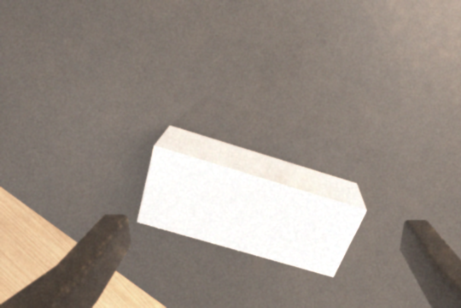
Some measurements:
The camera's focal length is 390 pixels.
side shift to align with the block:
left: 0.8 cm
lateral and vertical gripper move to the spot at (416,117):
right: 7.2 cm and up: 2.4 cm
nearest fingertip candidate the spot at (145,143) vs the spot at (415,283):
the spot at (145,143)
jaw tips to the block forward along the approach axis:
4.2 cm
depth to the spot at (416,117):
18.8 cm
